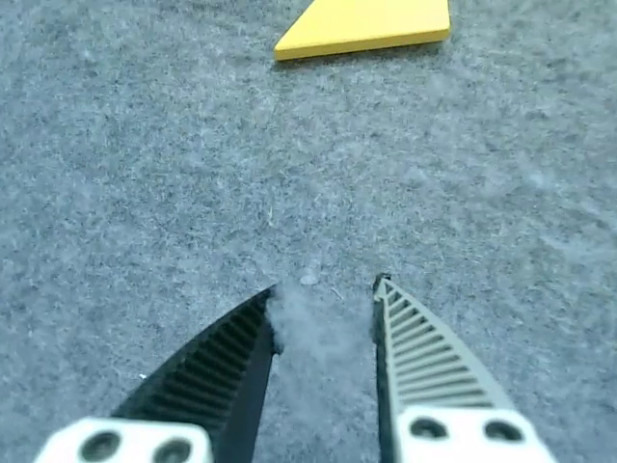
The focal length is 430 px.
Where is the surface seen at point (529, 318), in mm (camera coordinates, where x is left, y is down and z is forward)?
(-81, 32, 160)

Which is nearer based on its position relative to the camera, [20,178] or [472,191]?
[472,191]

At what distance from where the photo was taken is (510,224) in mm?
163

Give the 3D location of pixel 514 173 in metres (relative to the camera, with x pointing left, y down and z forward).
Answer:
(-0.078, -0.022, 0.164)

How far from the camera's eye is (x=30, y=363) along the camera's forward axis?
17.8 centimetres

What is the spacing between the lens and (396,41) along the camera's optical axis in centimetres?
17.0

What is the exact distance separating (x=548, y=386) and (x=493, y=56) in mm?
125

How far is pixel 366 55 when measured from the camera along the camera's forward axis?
175mm

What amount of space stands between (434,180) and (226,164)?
0.083m

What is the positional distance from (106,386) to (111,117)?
110mm

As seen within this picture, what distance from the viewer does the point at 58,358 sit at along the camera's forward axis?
0.579 ft

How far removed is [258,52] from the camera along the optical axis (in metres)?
0.180

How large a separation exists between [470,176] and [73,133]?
0.164 m

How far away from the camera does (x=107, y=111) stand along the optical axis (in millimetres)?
185

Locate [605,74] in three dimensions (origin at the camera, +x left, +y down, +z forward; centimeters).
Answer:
(-11.4, -6.0, 16.6)

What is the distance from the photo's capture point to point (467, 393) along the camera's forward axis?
85 mm

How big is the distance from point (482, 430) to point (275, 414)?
10.7 cm

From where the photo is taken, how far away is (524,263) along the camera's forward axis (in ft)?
0.529

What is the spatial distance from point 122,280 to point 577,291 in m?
0.174

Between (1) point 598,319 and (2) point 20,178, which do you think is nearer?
(1) point 598,319

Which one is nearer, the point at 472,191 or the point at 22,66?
the point at 472,191
